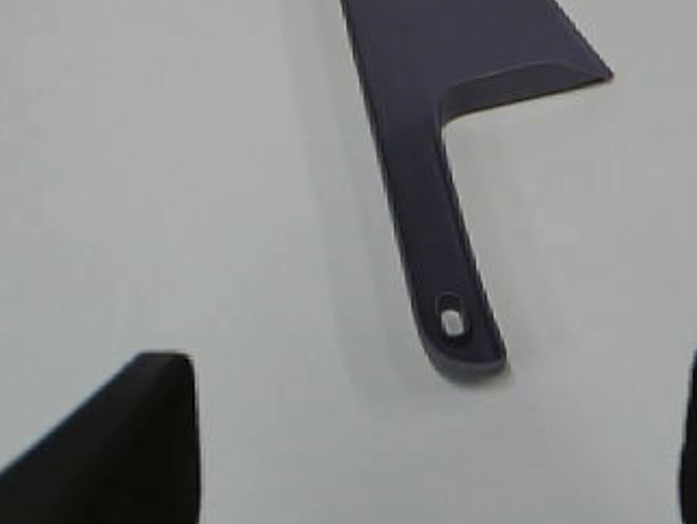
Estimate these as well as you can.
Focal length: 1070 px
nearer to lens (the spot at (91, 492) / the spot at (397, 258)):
the spot at (91, 492)
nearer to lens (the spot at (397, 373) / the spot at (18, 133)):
the spot at (397, 373)
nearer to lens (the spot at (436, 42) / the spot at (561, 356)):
the spot at (561, 356)
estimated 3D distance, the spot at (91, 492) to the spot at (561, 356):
336 mm
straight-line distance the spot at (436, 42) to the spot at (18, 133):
208 mm
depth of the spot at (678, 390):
396 mm
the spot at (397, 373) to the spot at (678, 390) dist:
106 mm
